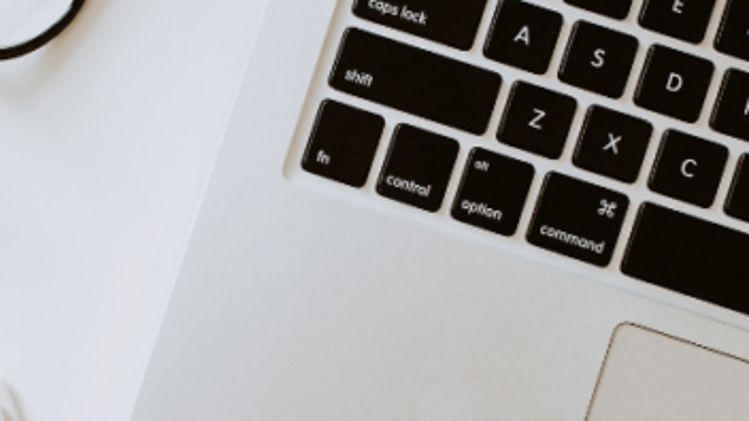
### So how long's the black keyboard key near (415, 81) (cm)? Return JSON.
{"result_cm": 4.1}

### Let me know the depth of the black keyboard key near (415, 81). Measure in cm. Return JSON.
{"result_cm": 47.2}

